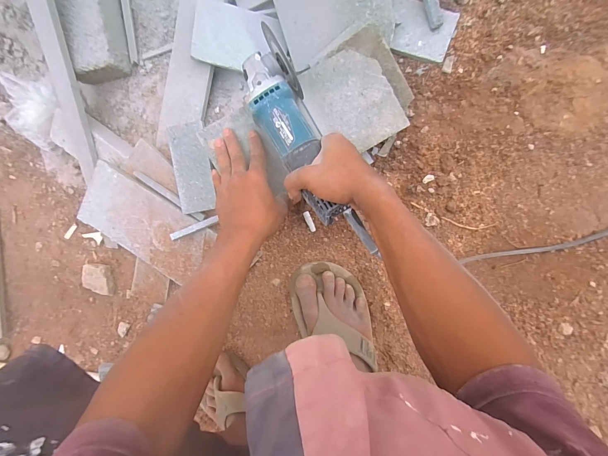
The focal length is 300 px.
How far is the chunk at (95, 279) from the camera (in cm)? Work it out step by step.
Edges: (81, 279), (113, 279)
True size ≈ 6.7 cm
Size in pixels = 113 - 81 = 32 px
Depth = focal length × true size / size in pixels = 300 × 6.7 / 32 = 62.8 cm
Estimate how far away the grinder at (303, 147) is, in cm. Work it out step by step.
Edges: (261, 22), (370, 253)
True size ≈ 36.0 cm
Size in pixels = √((370 - 261)² + (253 - 22)²) = 255 px
Depth = focal length × true size / size in pixels = 300 × 36.0 / 255 = 42.4 cm
